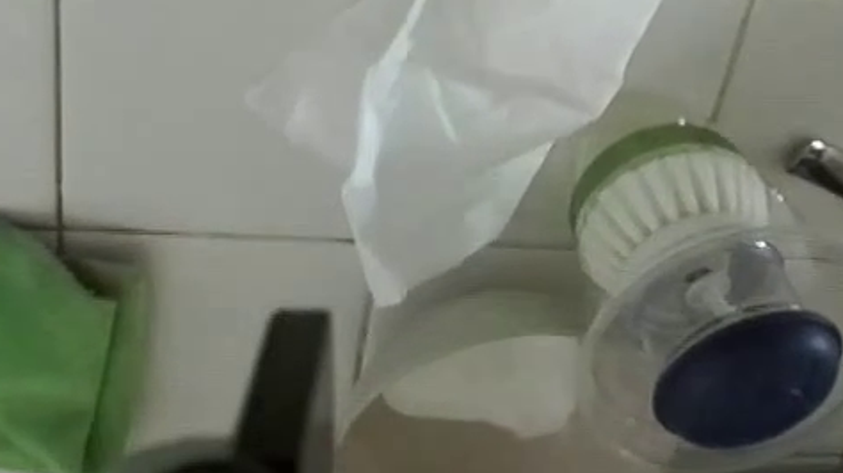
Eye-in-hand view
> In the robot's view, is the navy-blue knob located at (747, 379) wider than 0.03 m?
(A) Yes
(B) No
(A) Yes
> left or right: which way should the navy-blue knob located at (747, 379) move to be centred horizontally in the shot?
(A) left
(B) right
(A) left
